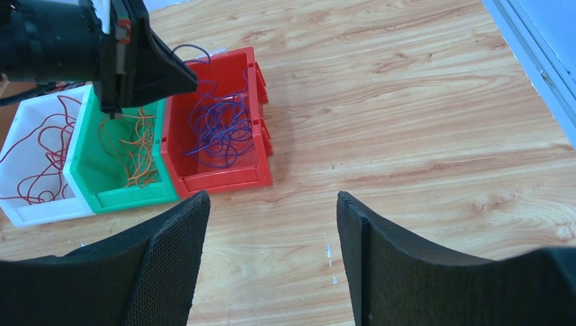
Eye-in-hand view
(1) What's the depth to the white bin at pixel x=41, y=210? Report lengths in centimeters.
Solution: Roughly 38.5 cm from the viewpoint.
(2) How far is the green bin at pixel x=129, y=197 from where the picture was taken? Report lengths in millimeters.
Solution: I'd say 368 mm.
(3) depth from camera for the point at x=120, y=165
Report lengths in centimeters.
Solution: 42.7 cm from the camera.
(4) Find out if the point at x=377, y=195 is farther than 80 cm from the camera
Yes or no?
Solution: no
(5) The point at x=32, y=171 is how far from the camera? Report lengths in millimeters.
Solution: That's 413 mm.
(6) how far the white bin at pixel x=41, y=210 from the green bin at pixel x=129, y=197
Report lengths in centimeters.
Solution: Looks like 13.1 cm.
